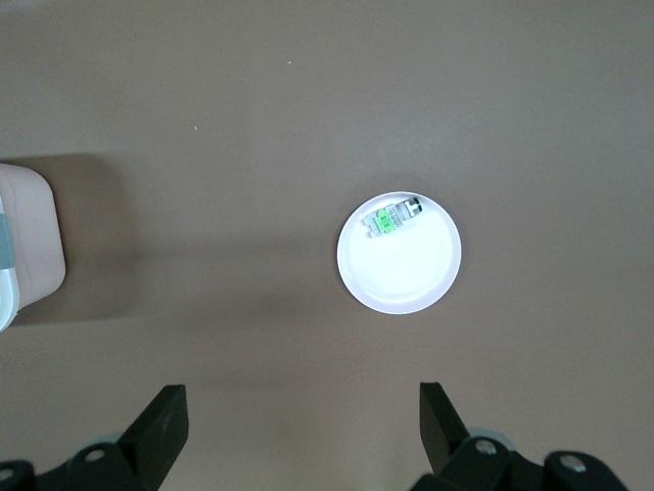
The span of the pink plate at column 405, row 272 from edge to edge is 18.6 centimetres.
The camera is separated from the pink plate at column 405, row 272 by 60.8 centimetres.
